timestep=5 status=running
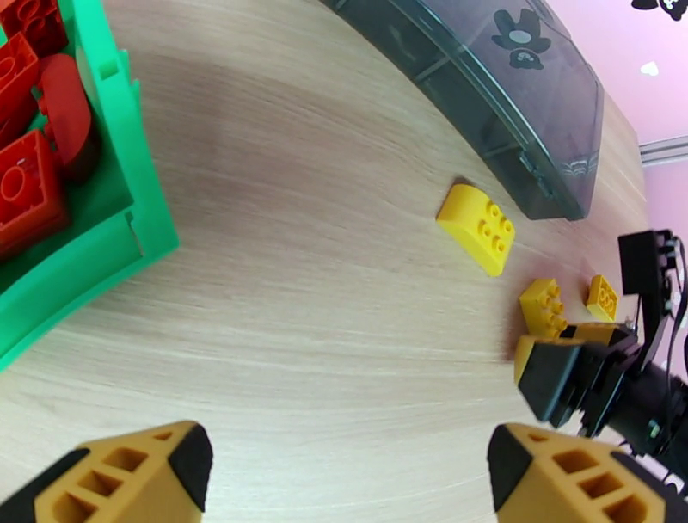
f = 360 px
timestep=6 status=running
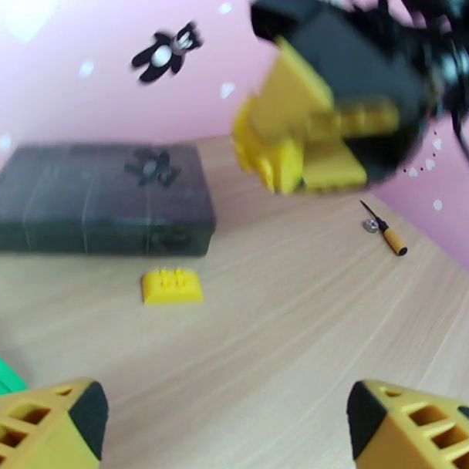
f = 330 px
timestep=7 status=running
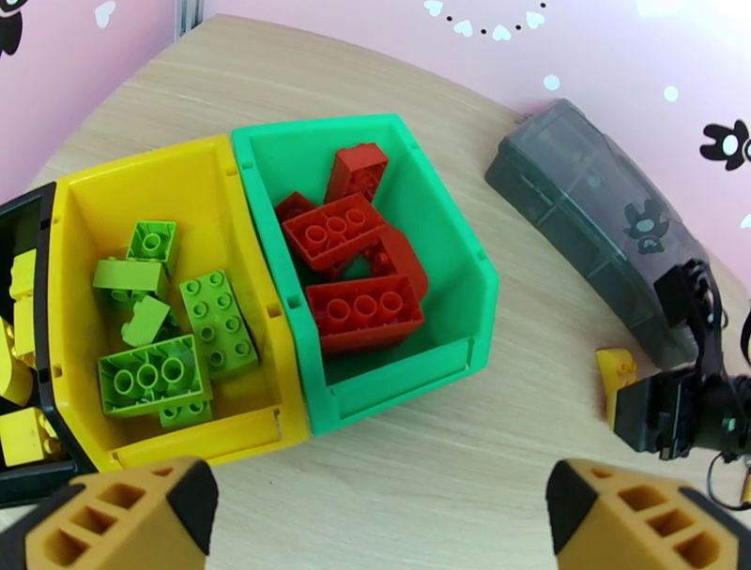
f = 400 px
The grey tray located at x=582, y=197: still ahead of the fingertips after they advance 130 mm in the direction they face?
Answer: Yep
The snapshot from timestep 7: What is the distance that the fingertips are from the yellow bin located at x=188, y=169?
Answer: 213 mm
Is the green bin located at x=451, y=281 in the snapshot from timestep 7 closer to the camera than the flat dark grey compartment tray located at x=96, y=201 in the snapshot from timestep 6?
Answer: Yep
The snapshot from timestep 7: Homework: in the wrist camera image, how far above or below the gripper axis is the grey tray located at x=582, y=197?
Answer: Up by 14 mm
